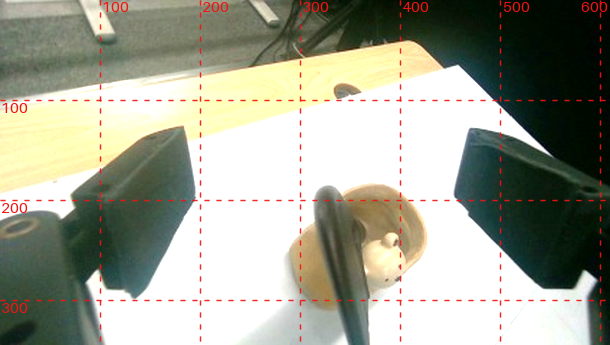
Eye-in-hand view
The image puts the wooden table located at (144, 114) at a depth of 13 inches.
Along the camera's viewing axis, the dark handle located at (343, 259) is 3 inches out.
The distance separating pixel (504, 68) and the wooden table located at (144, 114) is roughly 40 inches.
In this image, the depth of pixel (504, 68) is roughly 37 inches.
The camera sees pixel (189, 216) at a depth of 10 inches.
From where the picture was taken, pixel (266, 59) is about 55 inches away.
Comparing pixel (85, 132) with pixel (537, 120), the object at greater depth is pixel (537, 120).
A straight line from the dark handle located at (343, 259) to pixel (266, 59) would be 56 inches long.
